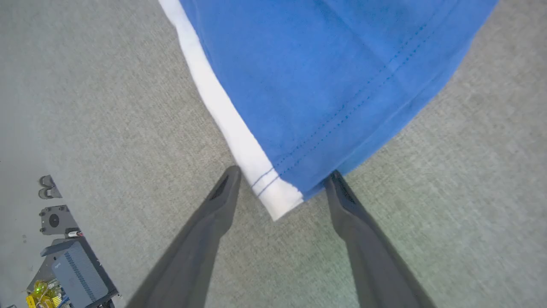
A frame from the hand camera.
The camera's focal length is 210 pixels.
| depth of pixel (275, 141) | 10.3 centimetres |
| pixel (360, 27) distance from viewpoint | 9.1 centimetres |
| pixel (386, 144) camera range | 9.6 centimetres |
| camera range to pixel (45, 129) | 14.3 centimetres |
| sensor-to-pixel (433, 264) distance | 9.2 centimetres |
| real distance pixel (275, 141) to pixel (360, 27) | 6.2 centimetres |
| sensor-to-pixel (424, 280) distance | 9.2 centimetres |
| pixel (355, 159) camera depth | 9.6 centimetres |
